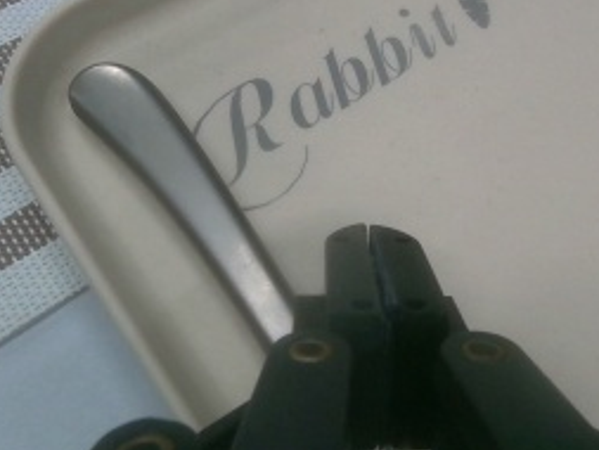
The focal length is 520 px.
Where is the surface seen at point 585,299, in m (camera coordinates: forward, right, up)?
(0.119, 0.068, -0.018)

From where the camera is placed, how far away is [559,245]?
12.3 centimetres

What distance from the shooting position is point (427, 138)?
132 millimetres

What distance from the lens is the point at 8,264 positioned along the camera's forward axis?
11.7cm

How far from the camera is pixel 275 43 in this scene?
0.140m

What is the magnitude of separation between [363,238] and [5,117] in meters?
0.083

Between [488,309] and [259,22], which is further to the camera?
[259,22]

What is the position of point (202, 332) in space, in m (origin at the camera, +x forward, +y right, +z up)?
(0.111, -0.021, -0.023)

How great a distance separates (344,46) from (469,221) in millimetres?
59

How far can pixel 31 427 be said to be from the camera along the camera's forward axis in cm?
10.5

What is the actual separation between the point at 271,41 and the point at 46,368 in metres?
0.097

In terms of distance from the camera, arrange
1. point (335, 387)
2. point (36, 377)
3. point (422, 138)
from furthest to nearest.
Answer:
point (422, 138) → point (36, 377) → point (335, 387)

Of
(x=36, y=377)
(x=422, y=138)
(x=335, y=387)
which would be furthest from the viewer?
(x=422, y=138)

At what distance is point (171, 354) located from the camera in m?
0.107

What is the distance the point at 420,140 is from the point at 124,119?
0.074 meters

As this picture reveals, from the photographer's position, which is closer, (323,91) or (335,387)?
(335,387)

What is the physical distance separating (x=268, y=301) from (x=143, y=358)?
2.9 centimetres

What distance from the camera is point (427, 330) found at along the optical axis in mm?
76

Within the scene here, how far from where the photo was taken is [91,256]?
0.105 metres

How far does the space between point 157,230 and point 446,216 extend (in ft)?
0.225

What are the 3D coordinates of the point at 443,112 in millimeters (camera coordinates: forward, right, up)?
(135, 38, 30)

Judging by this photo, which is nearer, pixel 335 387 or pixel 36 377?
pixel 335 387

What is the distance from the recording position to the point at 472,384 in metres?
0.062
